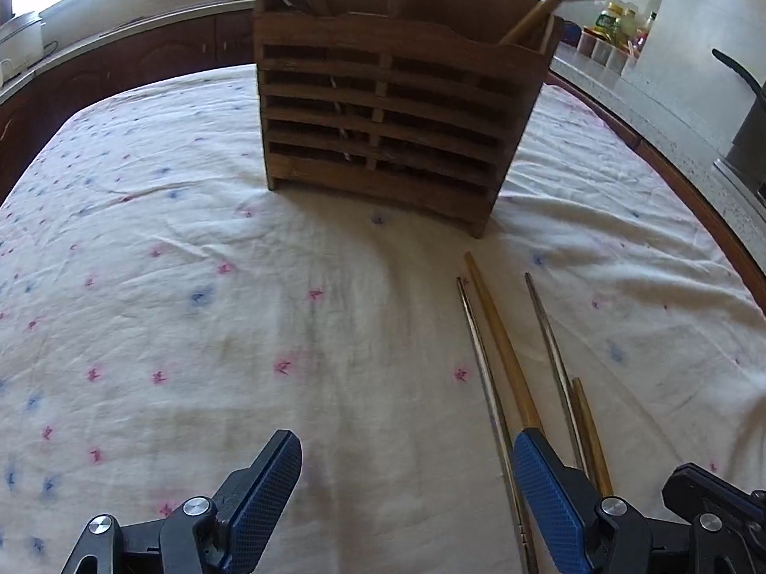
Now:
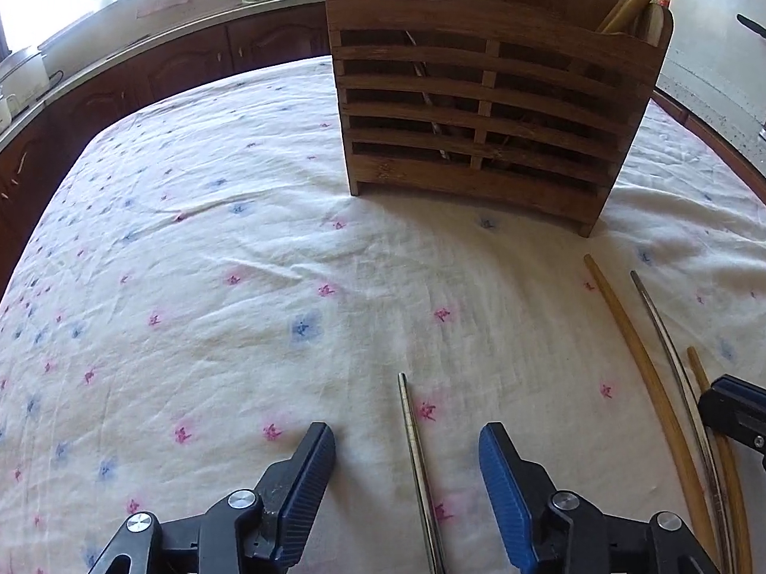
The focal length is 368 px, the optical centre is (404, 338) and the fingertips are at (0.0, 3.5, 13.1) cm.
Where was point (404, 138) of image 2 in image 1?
[312, 140]
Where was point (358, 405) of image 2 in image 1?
[228, 362]
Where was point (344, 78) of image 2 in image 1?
[265, 86]
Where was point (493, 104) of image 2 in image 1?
[386, 111]
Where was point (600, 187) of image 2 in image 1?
[489, 190]
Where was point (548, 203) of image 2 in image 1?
[438, 203]
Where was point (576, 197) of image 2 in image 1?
[465, 199]
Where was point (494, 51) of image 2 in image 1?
[387, 64]
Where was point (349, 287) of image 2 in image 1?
[243, 266]
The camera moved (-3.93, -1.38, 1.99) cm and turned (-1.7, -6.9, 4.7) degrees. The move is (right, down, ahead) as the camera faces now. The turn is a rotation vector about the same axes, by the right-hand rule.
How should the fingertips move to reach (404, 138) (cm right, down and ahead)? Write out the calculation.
Match in image 1: (312, 140)
Lens distortion: too large to triangulate
Depth by eye ≈ 16.1 cm
Right of the camera ≈ 0.0 cm
Down from the camera ≈ -9.8 cm
Offset = (right, down, depth) - fingertips = (0.0, -9.8, 16.1) - (0.0, 3.5, 13.1) = (0.0, -13.3, 3.0) cm
If I closed now, would that point be between the fingertips? no
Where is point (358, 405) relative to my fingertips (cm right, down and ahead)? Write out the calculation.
Match in image 1: (228, 362)
Lens distortion: too large to triangulate
Depth by eye ≈ 13.0 cm
Right of the camera = (x - centre x) × depth / focal length = (358 - 404) × 13.0 / 368 = -1.6 cm
Down from the camera = (y - centre y) × depth / focal length = (405 - 338) × 13.0 / 368 = 2.4 cm
Offset = (right, down, depth) - fingertips = (-1.6, 2.4, 13.0) - (0.0, 3.5, 13.1) = (-1.6, -1.1, -0.1) cm
If I closed now, would that point be between the fingertips? maybe
